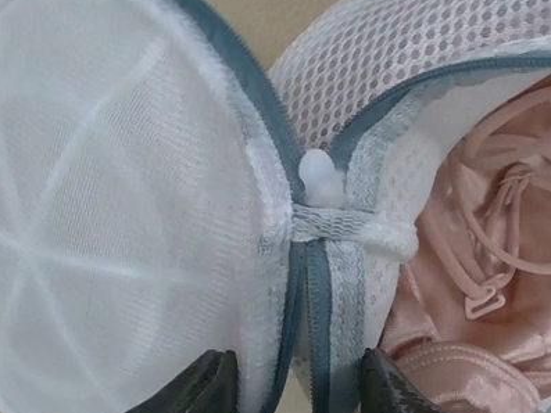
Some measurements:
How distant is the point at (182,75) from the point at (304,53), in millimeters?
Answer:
roughly 42 millimeters
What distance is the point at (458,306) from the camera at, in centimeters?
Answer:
It's 18.4 centimeters away.
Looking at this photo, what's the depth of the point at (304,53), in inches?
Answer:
That's 6.4 inches.
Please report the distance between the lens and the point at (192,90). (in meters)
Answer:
It's roughly 0.133 meters from the lens.
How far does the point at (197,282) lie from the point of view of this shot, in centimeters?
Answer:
About 14.2 centimeters from the camera.
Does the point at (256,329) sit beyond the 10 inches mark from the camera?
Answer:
nope
